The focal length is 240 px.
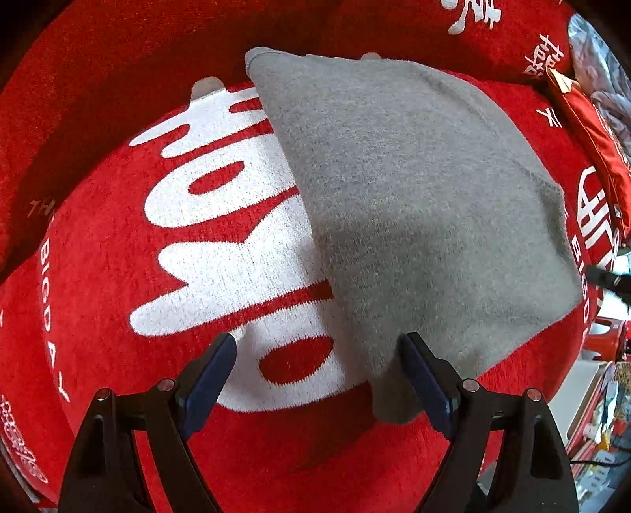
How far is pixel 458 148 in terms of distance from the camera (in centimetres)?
15.7

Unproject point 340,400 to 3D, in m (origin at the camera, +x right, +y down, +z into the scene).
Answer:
(0.017, 0.085, 0.137)

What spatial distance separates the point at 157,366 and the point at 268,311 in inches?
3.74

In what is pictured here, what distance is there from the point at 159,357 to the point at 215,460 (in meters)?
0.085

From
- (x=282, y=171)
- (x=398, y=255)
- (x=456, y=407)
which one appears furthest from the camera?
(x=282, y=171)

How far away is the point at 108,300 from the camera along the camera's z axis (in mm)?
144

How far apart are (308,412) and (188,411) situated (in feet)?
0.299

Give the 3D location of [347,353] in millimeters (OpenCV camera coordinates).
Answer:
(20, 54, 144)

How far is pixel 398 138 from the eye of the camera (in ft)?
0.491

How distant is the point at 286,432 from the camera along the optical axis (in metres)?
0.130

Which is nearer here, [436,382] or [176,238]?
[436,382]

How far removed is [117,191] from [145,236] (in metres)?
0.073

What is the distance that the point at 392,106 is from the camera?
16.1 cm

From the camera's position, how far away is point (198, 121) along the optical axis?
181 mm

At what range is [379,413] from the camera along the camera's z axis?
0.118 meters

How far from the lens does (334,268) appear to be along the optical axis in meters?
0.130

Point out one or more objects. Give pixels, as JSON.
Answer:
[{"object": "red pouch", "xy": [592, 130]}]

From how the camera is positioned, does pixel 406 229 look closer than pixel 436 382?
No
